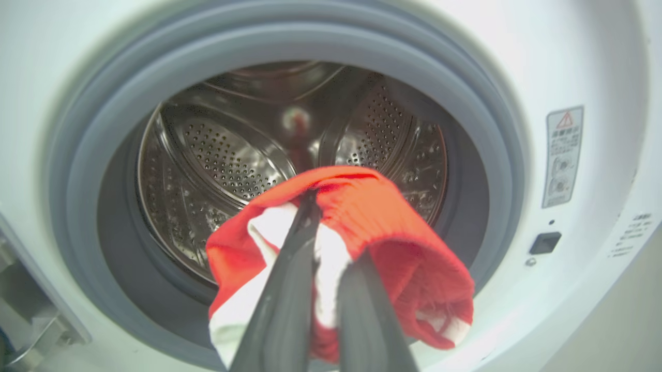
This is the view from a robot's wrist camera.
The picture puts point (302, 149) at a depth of 55.7cm.
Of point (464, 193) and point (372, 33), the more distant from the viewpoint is point (464, 193).
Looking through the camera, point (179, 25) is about 11.4cm away.
